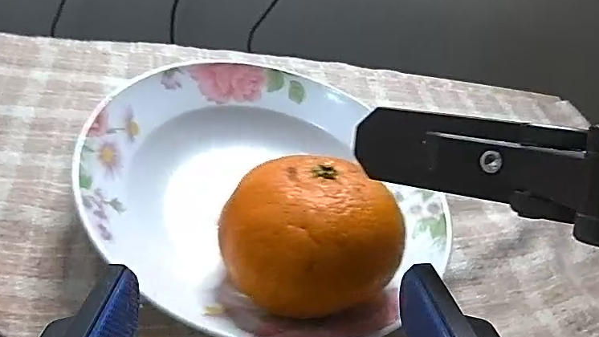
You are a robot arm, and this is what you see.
To grasp the large orange near (308, 232), the gripper must open about 66 mm.
The distance from the camera to the white floral plate is 243 mm.
The large orange near (308, 232) is at a depth of 161 mm.
